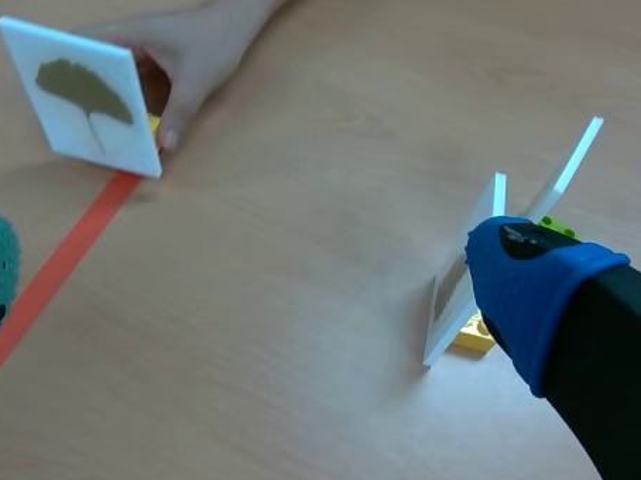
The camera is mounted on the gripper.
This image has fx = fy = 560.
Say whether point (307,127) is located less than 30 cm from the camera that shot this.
no
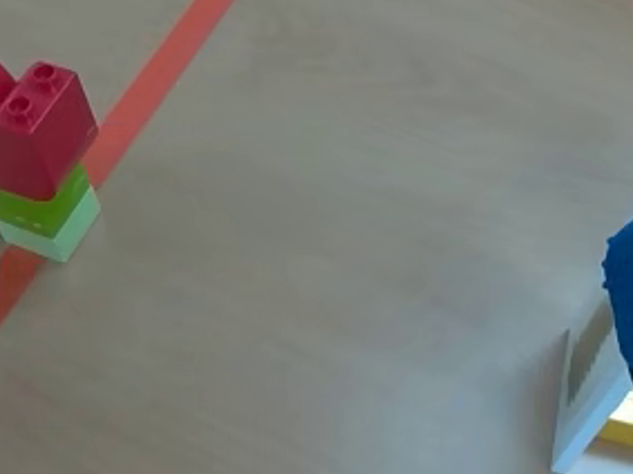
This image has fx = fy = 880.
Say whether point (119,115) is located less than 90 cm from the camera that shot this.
yes
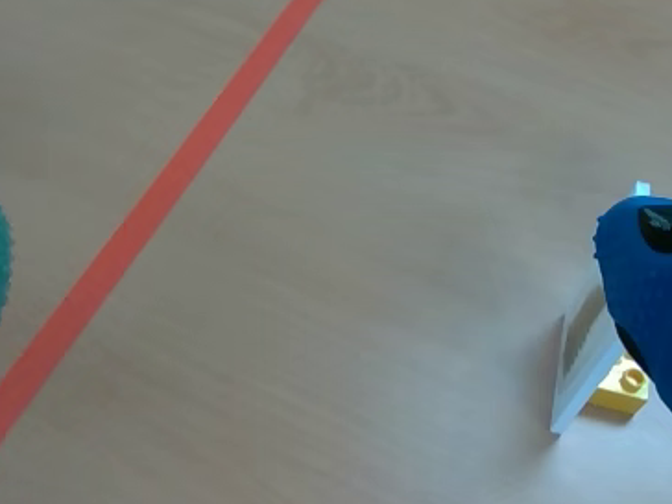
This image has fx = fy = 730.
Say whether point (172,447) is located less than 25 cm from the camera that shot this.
no
